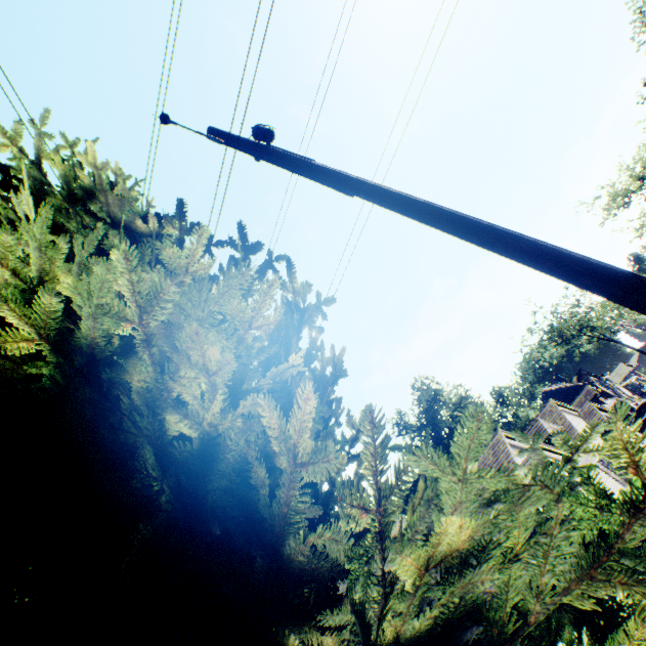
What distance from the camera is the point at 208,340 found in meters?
2.02

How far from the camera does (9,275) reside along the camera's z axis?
178 cm

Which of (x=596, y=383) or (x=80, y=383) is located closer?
(x=80, y=383)

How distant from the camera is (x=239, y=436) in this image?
1510 millimetres

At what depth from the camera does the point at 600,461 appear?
26.2 meters

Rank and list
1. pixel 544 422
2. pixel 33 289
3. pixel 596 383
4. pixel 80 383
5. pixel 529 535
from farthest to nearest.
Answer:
1. pixel 596 383
2. pixel 544 422
3. pixel 529 535
4. pixel 33 289
5. pixel 80 383

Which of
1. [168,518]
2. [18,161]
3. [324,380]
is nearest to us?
[168,518]

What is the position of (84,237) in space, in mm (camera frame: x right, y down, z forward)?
(-2686, -970, 3695)

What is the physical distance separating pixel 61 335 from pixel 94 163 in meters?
2.65

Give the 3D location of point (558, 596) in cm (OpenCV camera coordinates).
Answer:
(78, 90, 108)

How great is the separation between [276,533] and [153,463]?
2.11 feet

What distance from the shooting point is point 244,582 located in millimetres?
1426

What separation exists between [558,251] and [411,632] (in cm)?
244

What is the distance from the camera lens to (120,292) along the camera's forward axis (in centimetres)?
342

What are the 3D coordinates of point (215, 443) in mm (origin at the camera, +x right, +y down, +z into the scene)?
(-471, 529, 1436)

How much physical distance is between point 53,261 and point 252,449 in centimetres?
199

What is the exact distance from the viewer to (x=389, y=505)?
1.08 m

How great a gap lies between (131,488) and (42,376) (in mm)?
830

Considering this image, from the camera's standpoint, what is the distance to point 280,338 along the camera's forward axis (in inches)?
141

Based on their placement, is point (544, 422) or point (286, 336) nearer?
point (286, 336)

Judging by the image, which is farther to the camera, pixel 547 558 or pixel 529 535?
pixel 529 535

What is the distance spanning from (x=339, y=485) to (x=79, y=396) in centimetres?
115

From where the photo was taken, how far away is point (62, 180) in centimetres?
354
